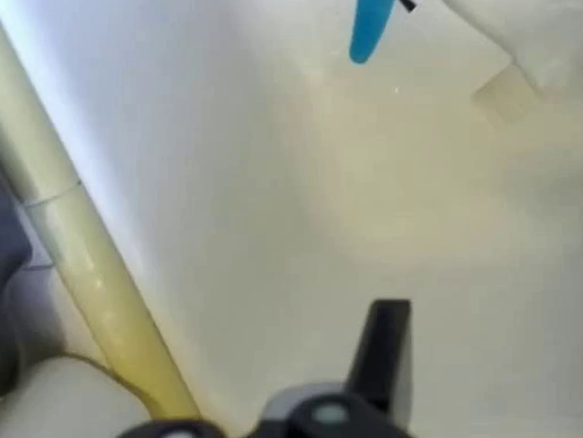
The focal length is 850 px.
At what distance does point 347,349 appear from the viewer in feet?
1.674

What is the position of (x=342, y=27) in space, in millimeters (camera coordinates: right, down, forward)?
(31, -111, 499)

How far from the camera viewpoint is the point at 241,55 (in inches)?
19.87

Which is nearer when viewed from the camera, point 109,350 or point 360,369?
point 360,369

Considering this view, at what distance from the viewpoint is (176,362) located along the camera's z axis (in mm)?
469

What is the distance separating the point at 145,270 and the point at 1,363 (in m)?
0.076

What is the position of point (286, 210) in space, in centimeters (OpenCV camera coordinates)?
(-0.2, -0.5, 53.6)

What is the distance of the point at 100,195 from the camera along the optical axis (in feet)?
1.400

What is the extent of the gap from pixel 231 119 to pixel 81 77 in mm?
105

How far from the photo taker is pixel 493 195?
0.519 meters

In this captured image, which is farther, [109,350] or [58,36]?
[109,350]

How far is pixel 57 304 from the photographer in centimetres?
44.2

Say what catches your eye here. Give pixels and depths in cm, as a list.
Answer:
- sink [445, 245]: 53.9 cm

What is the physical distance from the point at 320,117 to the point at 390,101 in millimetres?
46

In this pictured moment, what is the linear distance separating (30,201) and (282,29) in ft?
0.584

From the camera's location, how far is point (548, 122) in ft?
1.586

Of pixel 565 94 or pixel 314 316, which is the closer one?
pixel 565 94

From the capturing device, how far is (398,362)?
134mm
